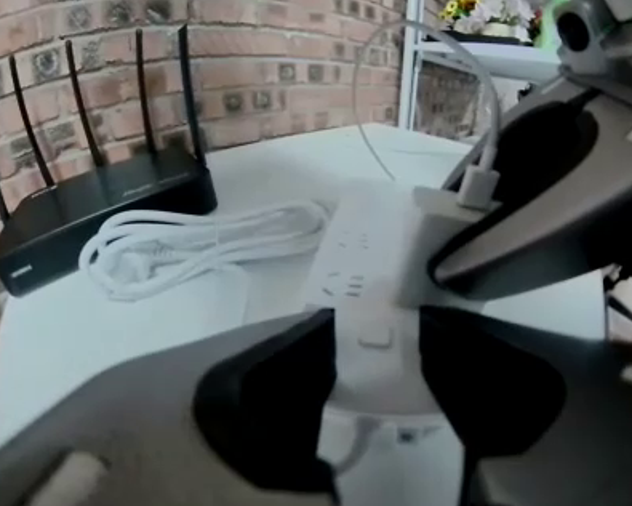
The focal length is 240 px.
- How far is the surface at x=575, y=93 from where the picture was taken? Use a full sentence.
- The distance between the lens and the surface at x=575, y=93 is 5.0 centimeters.
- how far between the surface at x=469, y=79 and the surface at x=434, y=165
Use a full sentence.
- In the real scene, the surface at x=469, y=79 and the surface at x=434, y=165 are separated by 108.1 centimeters, point to point.
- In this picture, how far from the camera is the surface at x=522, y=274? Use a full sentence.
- In this image, the depth of the surface at x=522, y=274 is roughly 6.5 centimeters.
